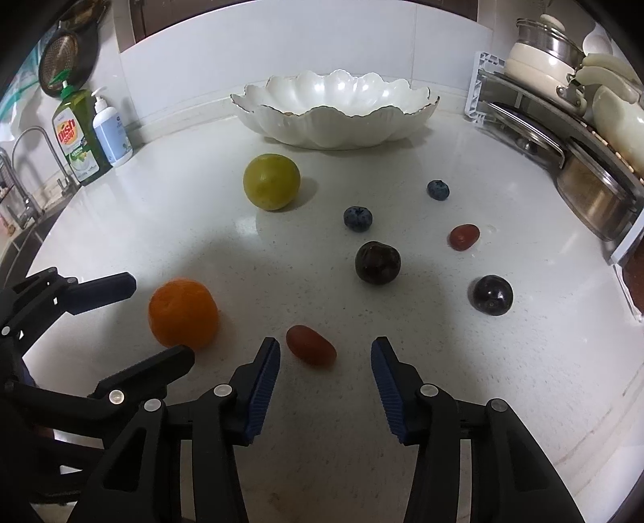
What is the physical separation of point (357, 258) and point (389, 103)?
33.0 cm

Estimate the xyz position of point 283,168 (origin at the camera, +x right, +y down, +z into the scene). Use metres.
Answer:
(-0.034, -0.085, 0.181)

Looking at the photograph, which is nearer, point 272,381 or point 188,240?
point 272,381

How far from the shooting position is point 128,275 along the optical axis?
12.7 cm

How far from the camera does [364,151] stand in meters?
0.27

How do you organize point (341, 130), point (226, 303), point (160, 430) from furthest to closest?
point (341, 130), point (226, 303), point (160, 430)

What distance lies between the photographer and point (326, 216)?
0.20 metres

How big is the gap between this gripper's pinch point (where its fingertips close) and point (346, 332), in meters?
0.02

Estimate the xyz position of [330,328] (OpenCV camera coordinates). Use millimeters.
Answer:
(3, 31, 146)

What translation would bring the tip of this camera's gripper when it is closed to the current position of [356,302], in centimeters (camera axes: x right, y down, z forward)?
(1.8, -2.0, 2.6)

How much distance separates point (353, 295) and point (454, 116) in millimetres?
491

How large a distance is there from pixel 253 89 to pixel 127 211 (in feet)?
0.86

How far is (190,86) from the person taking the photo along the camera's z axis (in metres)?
0.33

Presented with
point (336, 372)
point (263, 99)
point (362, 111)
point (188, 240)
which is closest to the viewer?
point (336, 372)

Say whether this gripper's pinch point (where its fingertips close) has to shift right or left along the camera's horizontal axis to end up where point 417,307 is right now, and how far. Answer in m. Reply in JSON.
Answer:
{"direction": "right", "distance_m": 0.058}

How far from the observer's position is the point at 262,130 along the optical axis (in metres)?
0.26

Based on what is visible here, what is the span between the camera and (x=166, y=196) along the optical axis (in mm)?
241

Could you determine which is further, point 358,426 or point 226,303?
point 226,303

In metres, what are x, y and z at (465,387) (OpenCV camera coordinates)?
(0.082, 0.065, 0.119)

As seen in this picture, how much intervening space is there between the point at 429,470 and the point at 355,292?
123mm

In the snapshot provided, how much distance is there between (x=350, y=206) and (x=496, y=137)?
0.41 m

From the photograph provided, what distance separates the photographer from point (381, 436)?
0.355 ft

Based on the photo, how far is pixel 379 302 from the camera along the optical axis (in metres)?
0.15

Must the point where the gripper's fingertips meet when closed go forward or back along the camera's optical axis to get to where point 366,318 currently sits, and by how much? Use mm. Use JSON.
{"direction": "forward", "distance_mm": 20}

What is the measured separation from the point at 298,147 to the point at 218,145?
0.14 meters

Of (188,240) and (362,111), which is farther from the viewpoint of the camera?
(362,111)

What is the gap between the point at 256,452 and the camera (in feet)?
0.34
